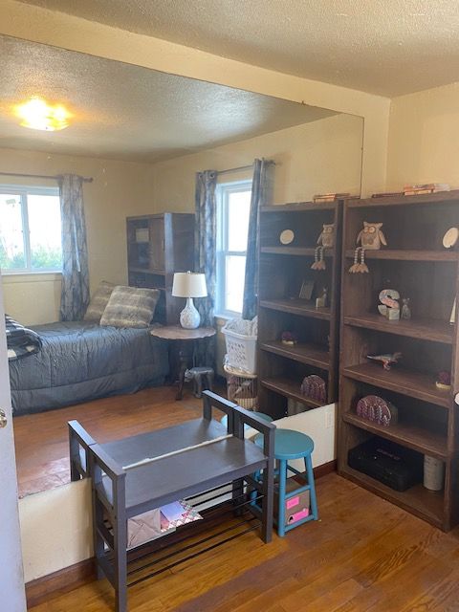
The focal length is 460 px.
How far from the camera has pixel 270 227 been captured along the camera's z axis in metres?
2.77

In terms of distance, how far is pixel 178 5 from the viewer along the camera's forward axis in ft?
5.26

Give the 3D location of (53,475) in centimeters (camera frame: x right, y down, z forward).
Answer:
(-79, 76, 204)

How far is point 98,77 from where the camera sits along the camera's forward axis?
6.39ft

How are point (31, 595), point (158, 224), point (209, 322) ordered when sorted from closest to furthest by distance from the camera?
point (31, 595) < point (158, 224) < point (209, 322)

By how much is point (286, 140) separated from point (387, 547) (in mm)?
2167

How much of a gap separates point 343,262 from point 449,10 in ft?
4.11

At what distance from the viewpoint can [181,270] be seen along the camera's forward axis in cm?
255

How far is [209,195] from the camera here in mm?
2580

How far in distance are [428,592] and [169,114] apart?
247cm

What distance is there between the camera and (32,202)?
1907mm

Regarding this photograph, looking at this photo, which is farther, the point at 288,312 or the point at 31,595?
the point at 288,312

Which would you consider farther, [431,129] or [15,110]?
[431,129]

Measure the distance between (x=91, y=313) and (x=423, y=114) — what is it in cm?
215

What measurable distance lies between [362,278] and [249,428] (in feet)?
3.57

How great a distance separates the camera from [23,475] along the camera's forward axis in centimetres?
202

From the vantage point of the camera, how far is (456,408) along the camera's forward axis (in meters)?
2.18

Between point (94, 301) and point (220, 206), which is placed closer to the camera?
point (94, 301)

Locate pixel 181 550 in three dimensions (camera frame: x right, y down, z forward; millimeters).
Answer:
(-217, 1098, 2053)

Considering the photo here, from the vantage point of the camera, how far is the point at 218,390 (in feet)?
8.91

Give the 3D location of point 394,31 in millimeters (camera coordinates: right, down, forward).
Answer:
(657, -1095, 1819)

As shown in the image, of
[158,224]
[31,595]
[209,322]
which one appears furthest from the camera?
[209,322]

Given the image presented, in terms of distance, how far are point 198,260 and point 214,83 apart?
917 mm
